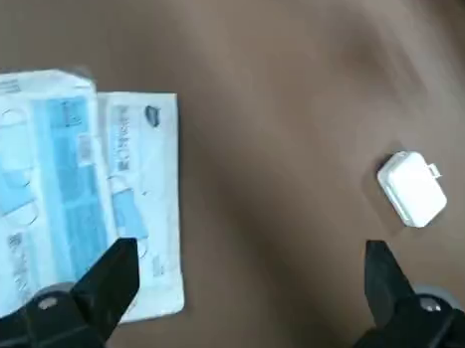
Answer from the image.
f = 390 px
Operator: What is the remaining forward travel for the fingers to reach the blue-and-white mask packet? Give it in metres.
Robot: 0.217
Operator: Could you work out how far sideways the hand has to go to line up with the blue-and-white mask packet? Give it in metres. Count right as positive.
Robot: -0.202
